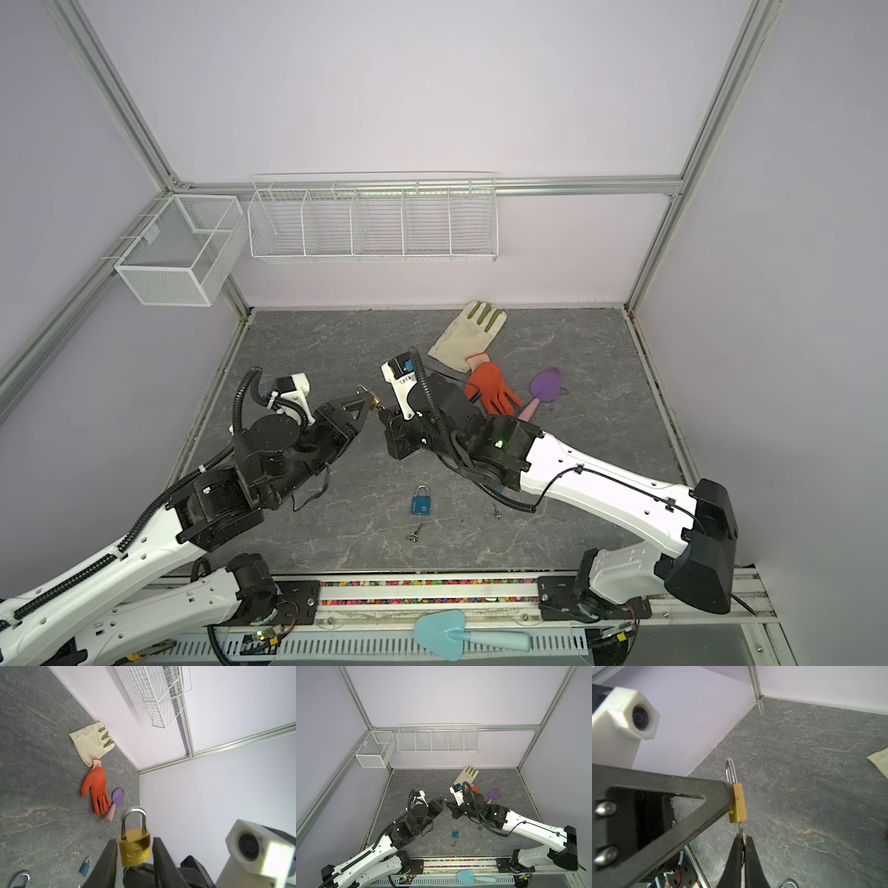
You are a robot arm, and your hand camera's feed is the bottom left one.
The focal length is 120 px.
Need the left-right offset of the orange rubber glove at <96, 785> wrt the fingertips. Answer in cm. 13.3cm left
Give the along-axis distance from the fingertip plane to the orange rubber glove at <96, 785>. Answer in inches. 13.9in
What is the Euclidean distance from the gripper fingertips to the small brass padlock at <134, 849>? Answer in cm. 0.2cm
